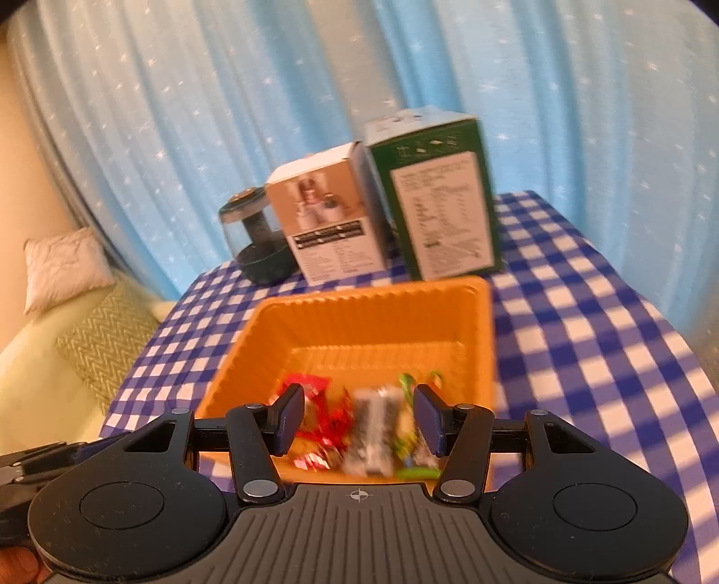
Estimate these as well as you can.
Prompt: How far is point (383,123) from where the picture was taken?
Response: 45.1 cm

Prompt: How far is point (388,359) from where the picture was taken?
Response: 36.2 cm

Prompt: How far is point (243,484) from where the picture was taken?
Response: 5.7 cm

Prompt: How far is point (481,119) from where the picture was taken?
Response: 52.5 cm

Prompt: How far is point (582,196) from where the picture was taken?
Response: 58.7 cm

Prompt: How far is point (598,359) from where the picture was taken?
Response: 26.6 cm

